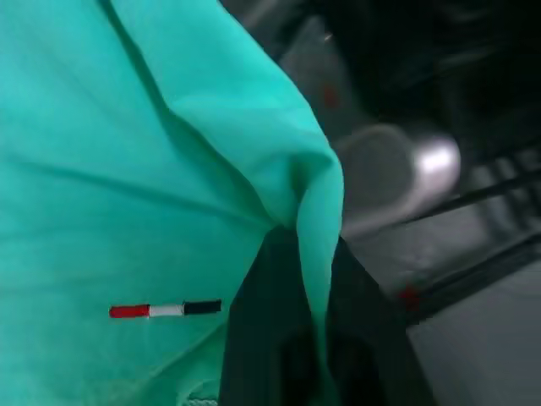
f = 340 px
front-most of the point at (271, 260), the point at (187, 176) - the point at (271, 260)
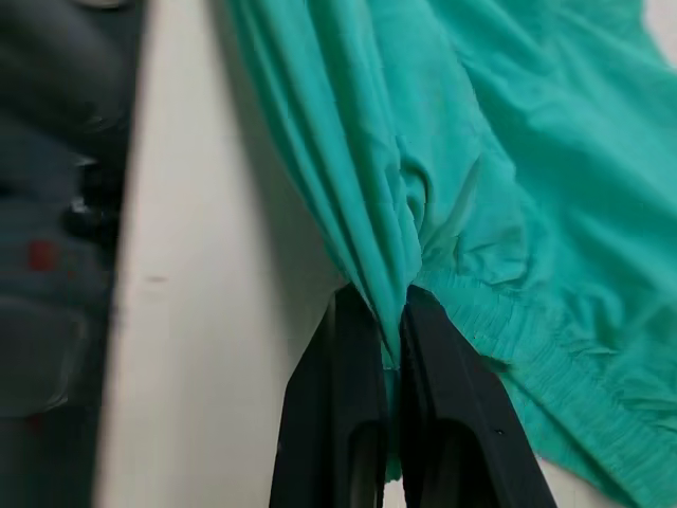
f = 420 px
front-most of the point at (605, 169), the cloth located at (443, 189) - the cloth located at (443, 189)
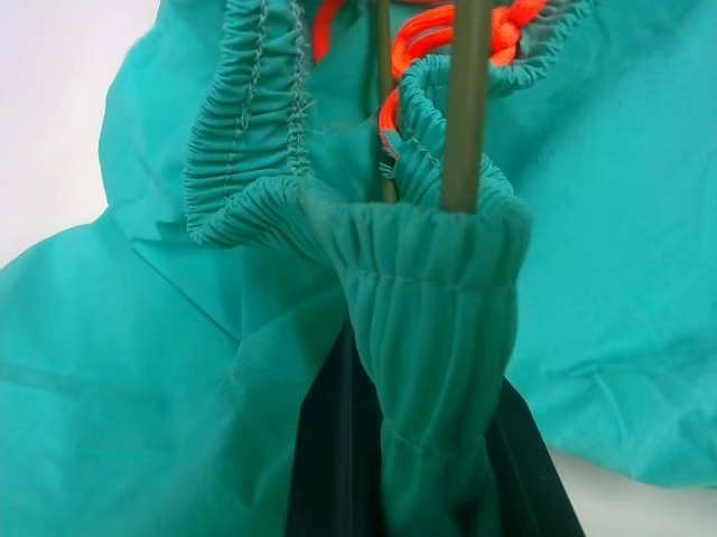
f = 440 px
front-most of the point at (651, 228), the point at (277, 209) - the point at (277, 209)
